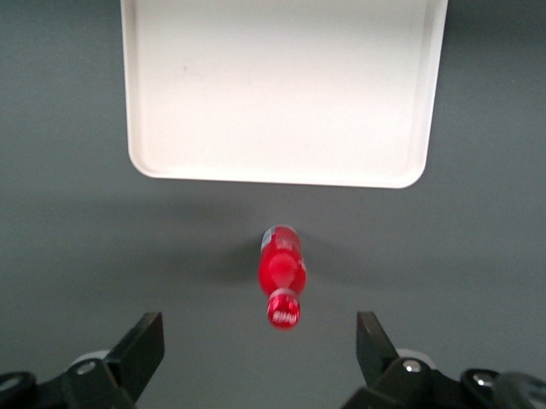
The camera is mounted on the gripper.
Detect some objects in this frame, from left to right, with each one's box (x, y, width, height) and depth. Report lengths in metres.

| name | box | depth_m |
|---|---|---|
| white tray | [122, 0, 325, 187] | 0.411 |
| red bottle | [258, 226, 48, 103] | 0.329 |

